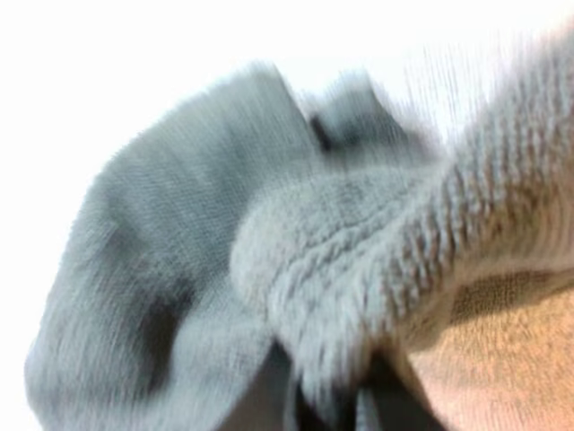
### Is pixel <68, 213> or pixel <247, 125> the nearer one? Answer in JSON.
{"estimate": "pixel <247, 125>"}

### How far is pixel <13, 294> from where the picture was taken? Report lengths in cm. Answer in JSON.
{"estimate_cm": 22.9}

### Check: pixel <42, 73> nearer than 10 centimetres to camera? Answer in JSON.
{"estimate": false}

### What's the depth to pixel <10, 200>? Report lengths in cm. Answer in JSON.
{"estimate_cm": 23.5}

### What is the depth value of pixel <17, 345>? Report lengths in cm. Answer in JSON.
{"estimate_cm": 22.3}

### pixel <254, 46> further than 40 centimetres from cam
Answer in JSON.
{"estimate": false}

